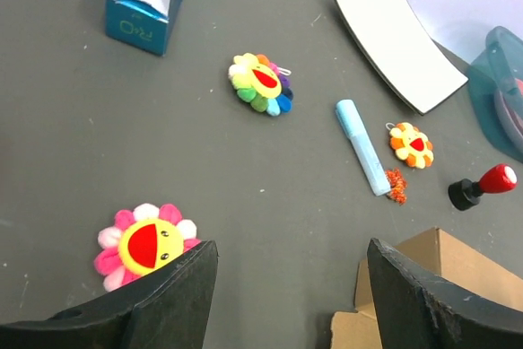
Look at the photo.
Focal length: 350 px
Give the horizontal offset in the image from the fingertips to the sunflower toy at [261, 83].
Left: 3.0 centimeters

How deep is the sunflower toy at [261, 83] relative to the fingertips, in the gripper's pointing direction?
22.4 centimeters

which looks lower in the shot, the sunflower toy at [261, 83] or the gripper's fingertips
The gripper's fingertips

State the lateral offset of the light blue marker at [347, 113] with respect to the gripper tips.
Right: 6.3 centimeters

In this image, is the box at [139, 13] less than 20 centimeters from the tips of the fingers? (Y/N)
N

